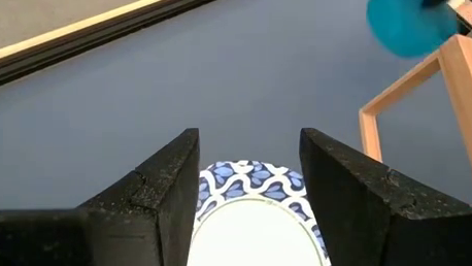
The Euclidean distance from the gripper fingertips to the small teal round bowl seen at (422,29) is 16.5 inches.
